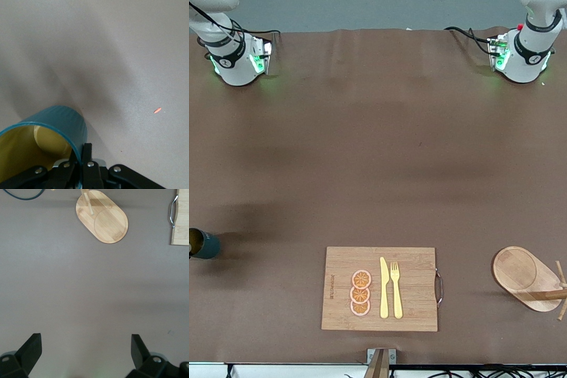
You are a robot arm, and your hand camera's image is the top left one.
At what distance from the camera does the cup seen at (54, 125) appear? 13.3 cm
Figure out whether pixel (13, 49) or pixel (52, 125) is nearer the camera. Pixel (52, 125)
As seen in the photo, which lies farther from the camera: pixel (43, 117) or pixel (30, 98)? Pixel (30, 98)
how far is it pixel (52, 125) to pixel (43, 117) 2.8 cm
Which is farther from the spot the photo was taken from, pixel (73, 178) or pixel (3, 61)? Pixel (3, 61)
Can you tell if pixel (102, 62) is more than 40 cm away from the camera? No
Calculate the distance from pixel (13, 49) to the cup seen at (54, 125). 15.3 cm
